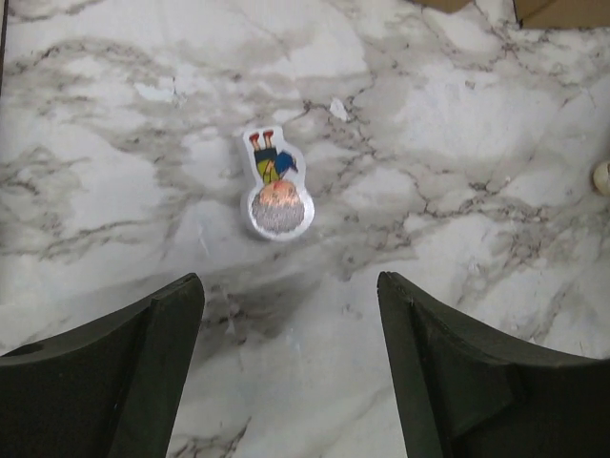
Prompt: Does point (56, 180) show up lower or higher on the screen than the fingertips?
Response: In the photo, point (56, 180) appears higher than the fingertips.

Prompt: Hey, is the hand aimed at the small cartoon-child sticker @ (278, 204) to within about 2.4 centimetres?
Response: yes

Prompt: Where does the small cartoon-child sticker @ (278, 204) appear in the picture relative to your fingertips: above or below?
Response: The small cartoon-child sticker @ (278, 204) appears above the fingertips in the picture.

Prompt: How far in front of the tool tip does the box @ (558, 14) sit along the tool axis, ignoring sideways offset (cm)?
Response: 16.7 centimetres.

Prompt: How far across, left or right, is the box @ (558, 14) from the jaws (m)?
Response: Best guess: 0.163 metres to the right.

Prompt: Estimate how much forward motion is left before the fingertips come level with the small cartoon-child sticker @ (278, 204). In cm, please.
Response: That'd be 3.2 centimetres.

